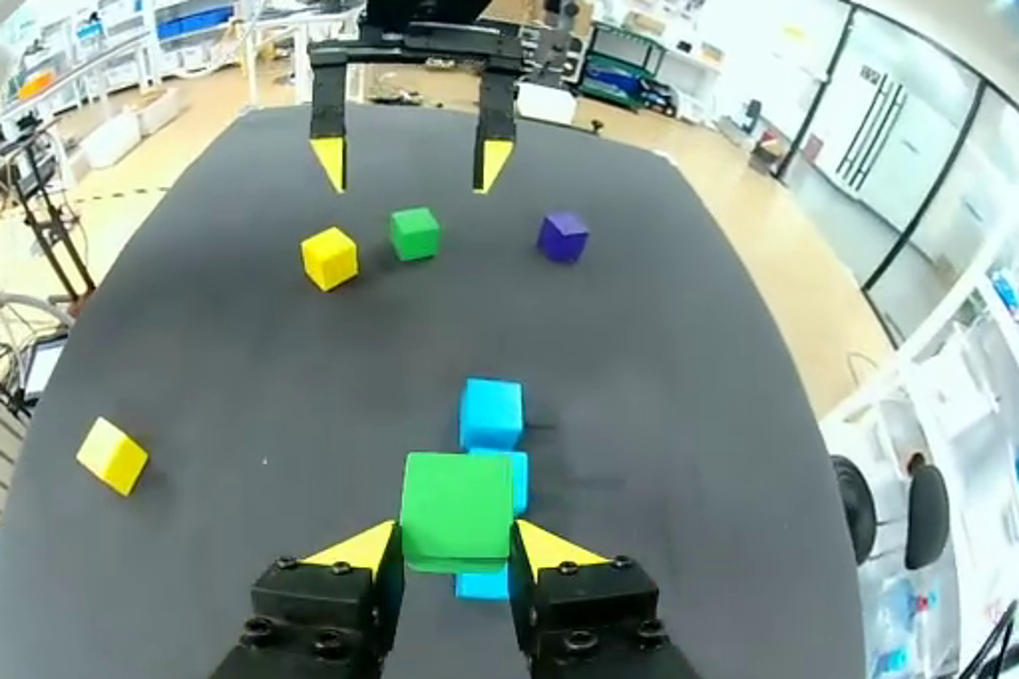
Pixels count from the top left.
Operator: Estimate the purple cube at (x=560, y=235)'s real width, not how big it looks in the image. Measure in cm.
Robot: Approximately 4.1 cm.
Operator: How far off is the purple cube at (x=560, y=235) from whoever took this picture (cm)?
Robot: 33.5 cm or so.
